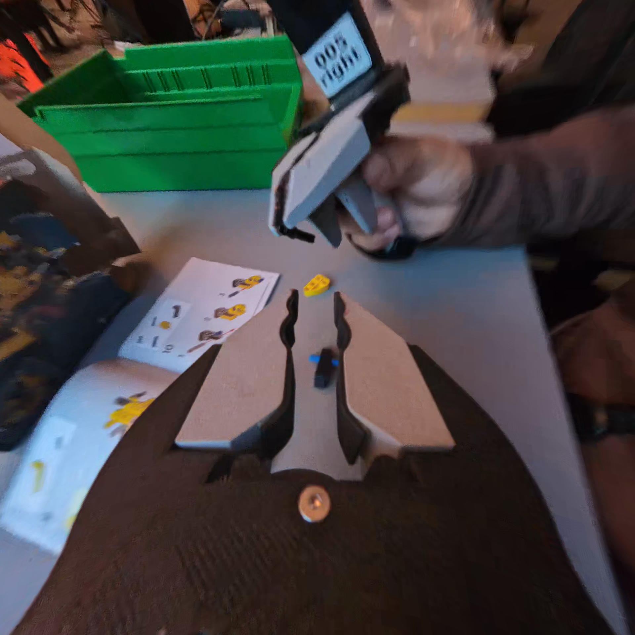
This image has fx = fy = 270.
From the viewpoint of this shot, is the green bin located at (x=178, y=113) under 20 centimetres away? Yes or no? No.
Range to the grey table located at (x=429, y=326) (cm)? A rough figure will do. ~23 centimetres.
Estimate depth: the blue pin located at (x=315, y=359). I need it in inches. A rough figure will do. ~8 inches.
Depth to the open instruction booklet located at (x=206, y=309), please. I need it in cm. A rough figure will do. ~25 centimetres.
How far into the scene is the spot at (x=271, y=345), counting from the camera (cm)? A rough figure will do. ~9 centimetres.
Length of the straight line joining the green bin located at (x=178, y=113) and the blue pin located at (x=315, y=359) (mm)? ~291 millimetres.
